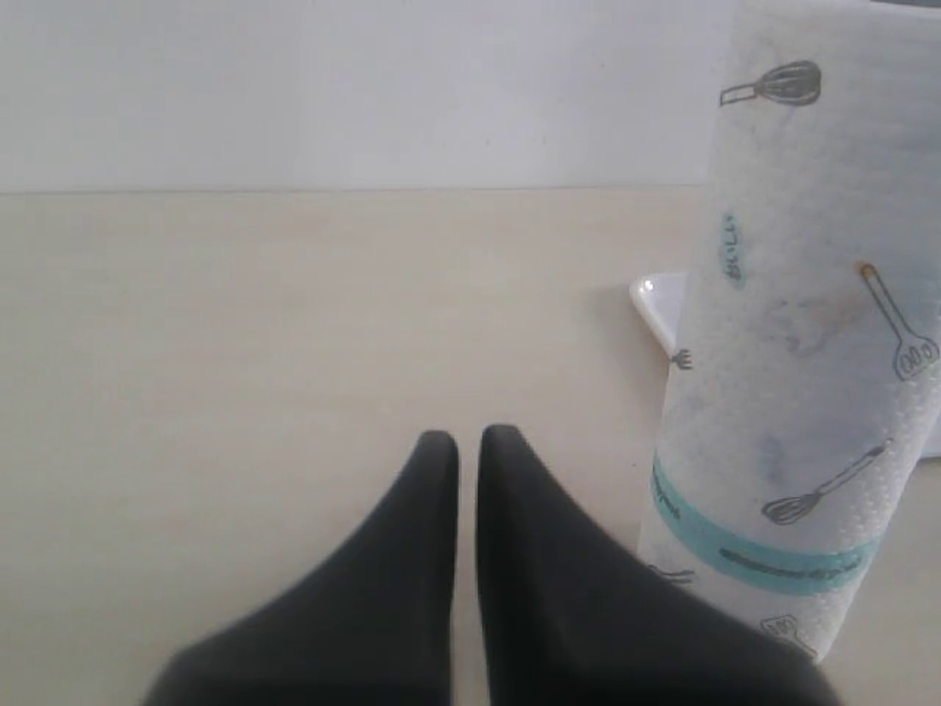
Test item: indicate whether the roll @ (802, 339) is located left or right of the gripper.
Right.
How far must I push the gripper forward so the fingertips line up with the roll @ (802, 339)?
0.082 metres.
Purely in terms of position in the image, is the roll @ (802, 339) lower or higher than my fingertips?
Higher.
